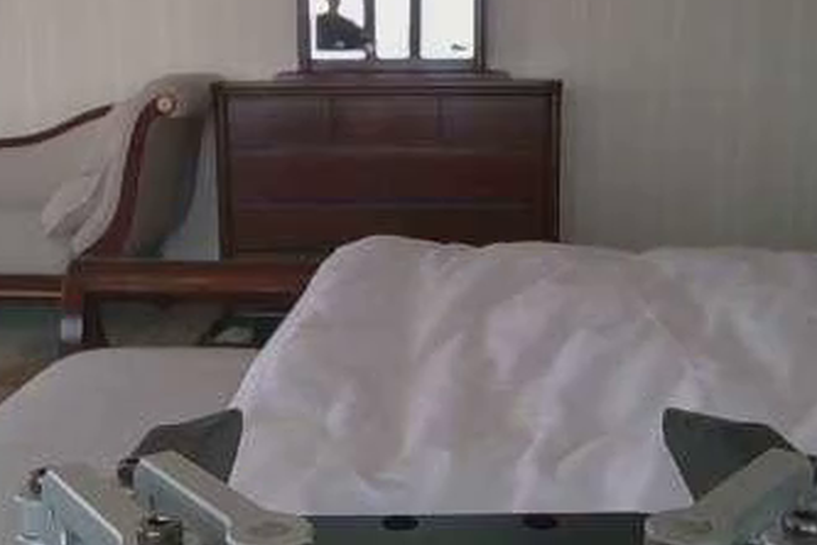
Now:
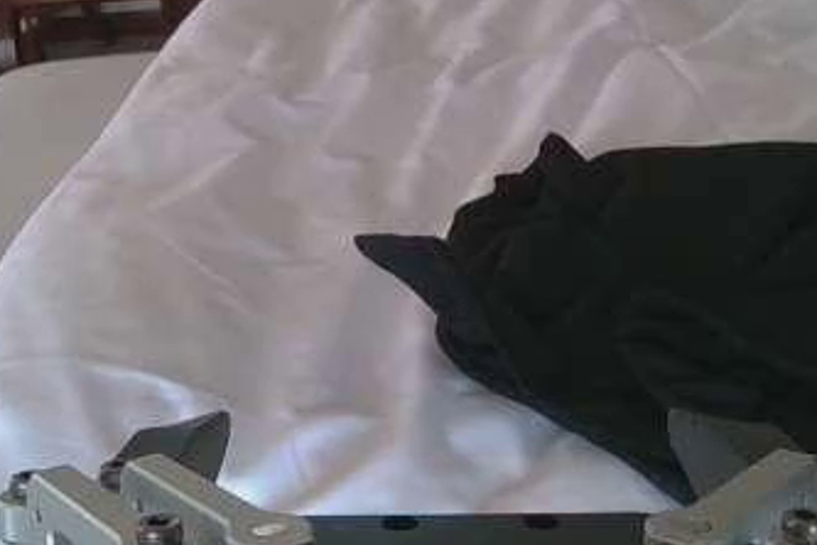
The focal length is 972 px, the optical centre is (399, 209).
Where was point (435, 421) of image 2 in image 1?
out of view
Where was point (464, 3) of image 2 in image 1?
[541, 362]
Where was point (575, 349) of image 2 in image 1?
out of view
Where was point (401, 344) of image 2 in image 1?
out of view
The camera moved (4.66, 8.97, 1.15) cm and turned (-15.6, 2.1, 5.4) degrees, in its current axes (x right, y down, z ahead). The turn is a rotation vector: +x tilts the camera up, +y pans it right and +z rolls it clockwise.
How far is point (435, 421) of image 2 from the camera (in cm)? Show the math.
In image 1: out of view, so can't triangulate
Depth: about 42.1 cm
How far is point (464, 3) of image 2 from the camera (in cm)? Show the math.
In image 1: (541, 362)
Lens distortion: small
With the camera's turn undone = (541, 362) rotated by (15.6, -2.1, -5.4) degrees = (505, 84)
Shift in y = 84 - 3 = 81 px
Pixels from centre = 84 - 209 = -125 px
Depth = (focal length * move down - pixels from centre * move ahead) / shift = (972 * 8.97 - (-125) * 1.15) / 81 = (8718.84 - (-143.75)) / 81 = 8862.59 / 81 = 109.4 cm
